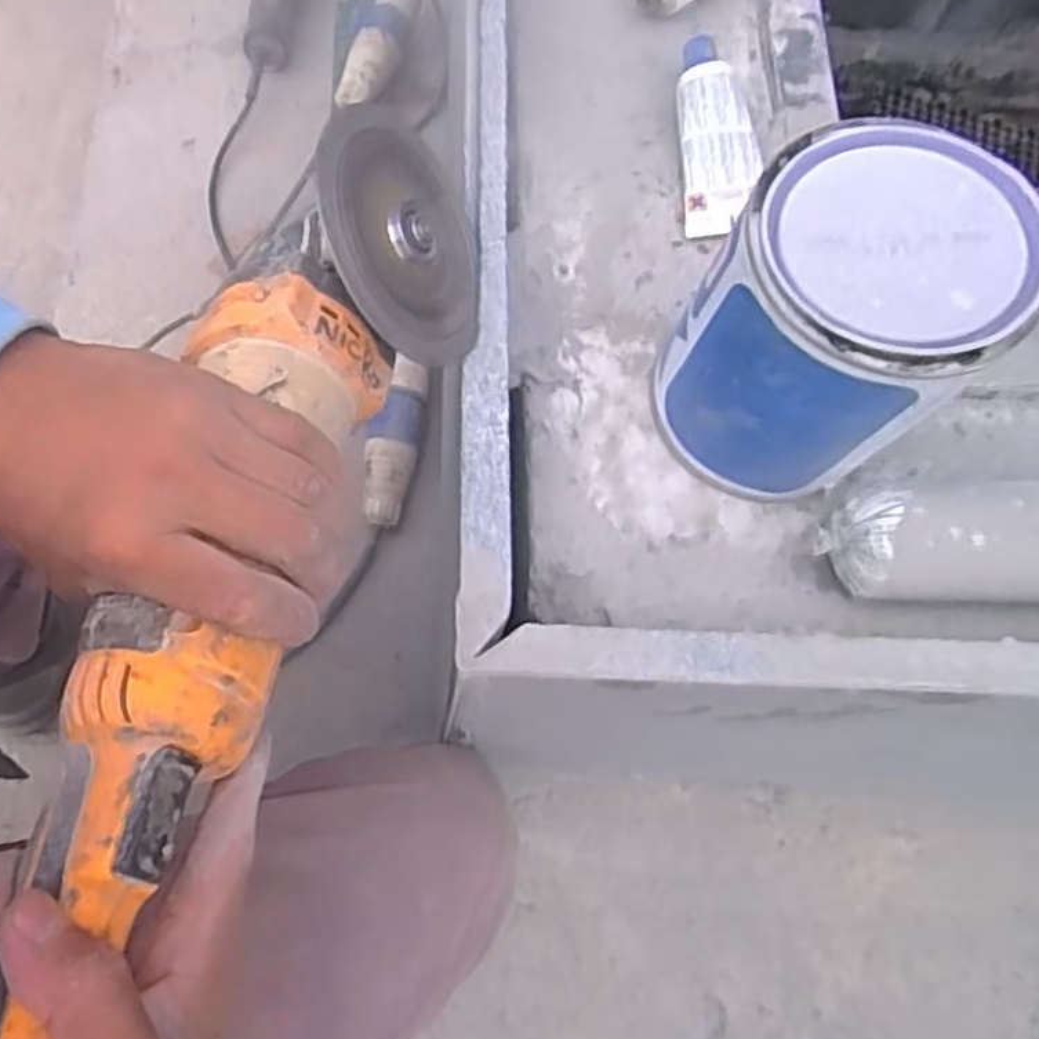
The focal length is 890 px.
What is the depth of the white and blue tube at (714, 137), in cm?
45.2
